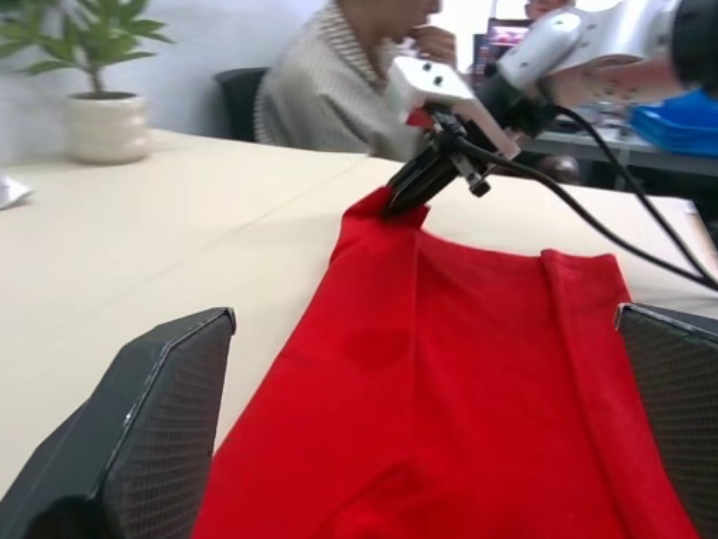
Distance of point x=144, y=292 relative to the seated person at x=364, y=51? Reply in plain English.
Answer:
roughly 32.3 inches
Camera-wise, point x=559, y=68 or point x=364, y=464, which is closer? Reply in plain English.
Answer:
Point x=364, y=464 is nearer.
